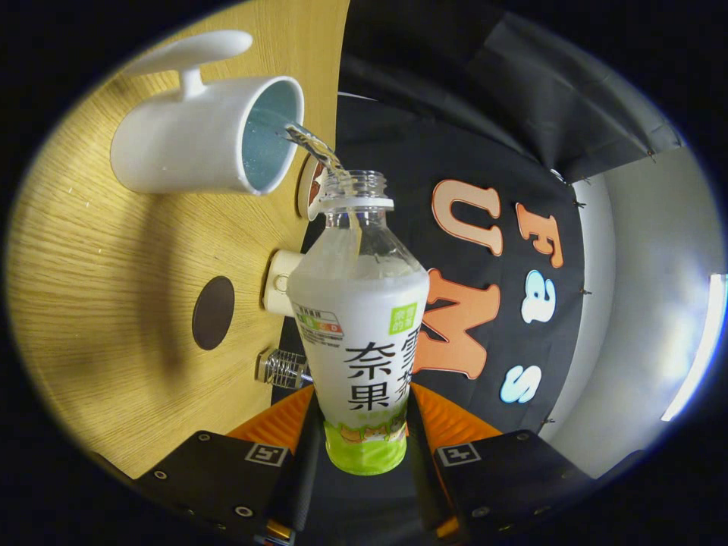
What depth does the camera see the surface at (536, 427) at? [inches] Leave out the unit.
30.5
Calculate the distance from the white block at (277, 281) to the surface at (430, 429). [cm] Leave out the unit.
36.9
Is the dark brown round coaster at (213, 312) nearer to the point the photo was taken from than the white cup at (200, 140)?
No
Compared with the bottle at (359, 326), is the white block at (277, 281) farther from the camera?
Yes
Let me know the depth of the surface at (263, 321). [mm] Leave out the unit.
451
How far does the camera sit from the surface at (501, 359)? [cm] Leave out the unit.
73.1
